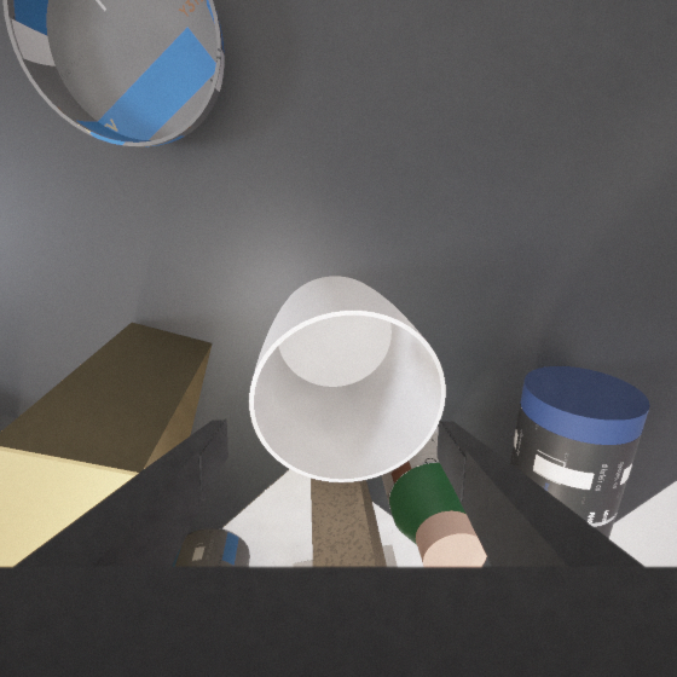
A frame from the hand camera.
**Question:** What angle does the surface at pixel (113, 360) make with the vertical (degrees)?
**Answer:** about 0 deg

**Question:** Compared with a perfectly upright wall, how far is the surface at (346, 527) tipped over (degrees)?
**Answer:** about 0 deg

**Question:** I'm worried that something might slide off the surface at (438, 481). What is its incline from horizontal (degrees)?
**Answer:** about 63 deg

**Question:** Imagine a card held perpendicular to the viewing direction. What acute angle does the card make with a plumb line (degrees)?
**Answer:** about 68 deg

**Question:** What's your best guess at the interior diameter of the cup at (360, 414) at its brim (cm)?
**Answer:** about 8 centimetres

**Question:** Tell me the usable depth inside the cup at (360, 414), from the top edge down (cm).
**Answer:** about 8 centimetres

